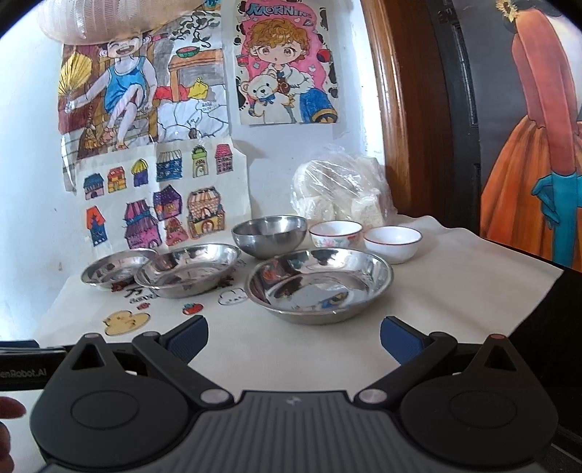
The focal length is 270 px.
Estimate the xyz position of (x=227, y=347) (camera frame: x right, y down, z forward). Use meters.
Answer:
(-0.062, 0.089, 0.237)

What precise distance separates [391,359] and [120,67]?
65.9 cm

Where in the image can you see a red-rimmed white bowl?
(392, 242)

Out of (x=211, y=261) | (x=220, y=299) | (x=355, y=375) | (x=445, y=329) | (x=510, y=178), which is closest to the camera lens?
(x=355, y=375)

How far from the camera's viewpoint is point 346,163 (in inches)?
19.65

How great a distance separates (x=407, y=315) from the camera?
24.9 cm

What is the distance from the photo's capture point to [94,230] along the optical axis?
44.3cm

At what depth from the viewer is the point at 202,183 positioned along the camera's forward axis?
526mm

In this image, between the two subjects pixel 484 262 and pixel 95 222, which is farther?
pixel 95 222

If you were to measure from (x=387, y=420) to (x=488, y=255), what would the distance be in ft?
1.342

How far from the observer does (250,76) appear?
499 millimetres

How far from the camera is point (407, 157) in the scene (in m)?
0.569

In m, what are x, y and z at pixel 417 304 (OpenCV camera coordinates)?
(0.132, 0.056, 0.264)

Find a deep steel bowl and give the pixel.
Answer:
(269, 235)

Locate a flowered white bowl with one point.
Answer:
(336, 234)

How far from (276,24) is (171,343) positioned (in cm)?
70.1

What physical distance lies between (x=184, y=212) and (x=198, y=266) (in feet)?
0.564

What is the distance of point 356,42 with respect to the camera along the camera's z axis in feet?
1.846

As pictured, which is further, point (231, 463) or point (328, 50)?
point (328, 50)

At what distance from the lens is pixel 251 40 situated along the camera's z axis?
469 mm
